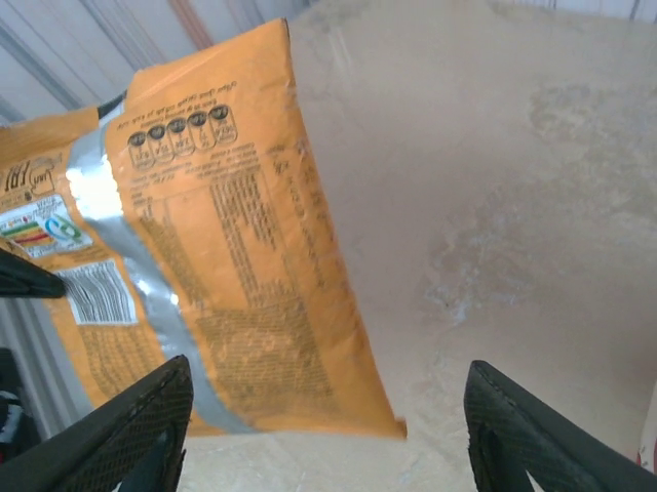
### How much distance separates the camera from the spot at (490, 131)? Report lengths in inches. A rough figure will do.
around 17 in

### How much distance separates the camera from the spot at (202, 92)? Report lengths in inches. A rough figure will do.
around 5 in

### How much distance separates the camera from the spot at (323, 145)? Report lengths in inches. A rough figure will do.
around 20 in

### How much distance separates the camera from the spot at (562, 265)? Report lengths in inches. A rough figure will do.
around 13 in

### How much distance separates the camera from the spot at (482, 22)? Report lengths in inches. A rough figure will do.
around 21 in

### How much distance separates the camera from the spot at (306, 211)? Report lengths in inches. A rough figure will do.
around 5 in

